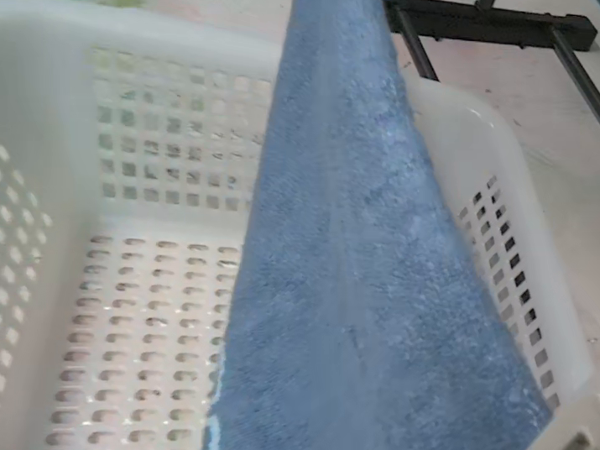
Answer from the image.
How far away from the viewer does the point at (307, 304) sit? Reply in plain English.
The camera is separated from the point at (307, 304) by 0.198 m.
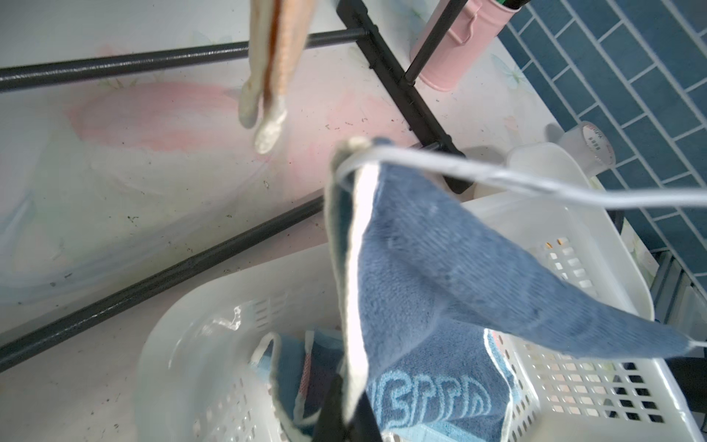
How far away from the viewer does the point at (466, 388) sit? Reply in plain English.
The camera is separated from the point at (466, 388) by 0.209 m.
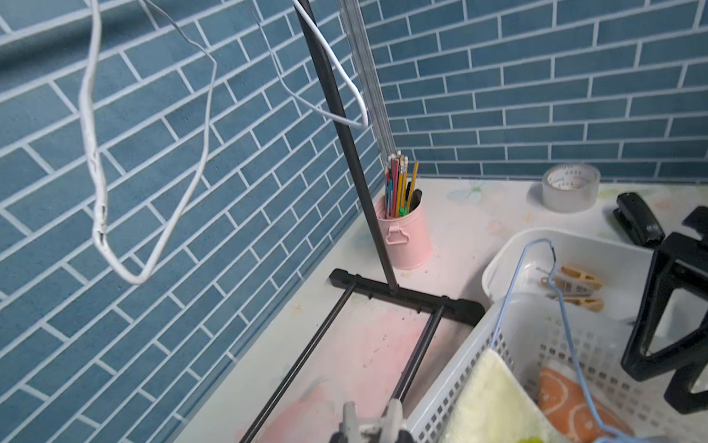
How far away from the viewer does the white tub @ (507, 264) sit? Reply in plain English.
The camera is separated from the white tub @ (507, 264) by 0.482 m.
